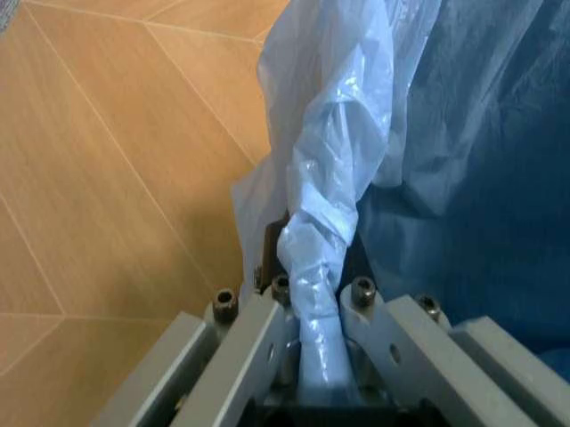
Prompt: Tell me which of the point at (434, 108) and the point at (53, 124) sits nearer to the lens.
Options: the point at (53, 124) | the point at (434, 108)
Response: the point at (434, 108)

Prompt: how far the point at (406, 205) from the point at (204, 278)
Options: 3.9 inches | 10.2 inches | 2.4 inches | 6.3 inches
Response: 10.2 inches

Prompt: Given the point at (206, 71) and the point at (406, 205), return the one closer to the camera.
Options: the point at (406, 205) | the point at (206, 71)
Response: the point at (406, 205)

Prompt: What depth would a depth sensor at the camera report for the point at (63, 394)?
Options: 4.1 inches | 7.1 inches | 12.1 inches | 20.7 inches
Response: 12.1 inches

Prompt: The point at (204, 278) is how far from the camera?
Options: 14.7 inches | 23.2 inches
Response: 14.7 inches

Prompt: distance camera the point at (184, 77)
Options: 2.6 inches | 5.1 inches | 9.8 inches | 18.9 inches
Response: 18.9 inches

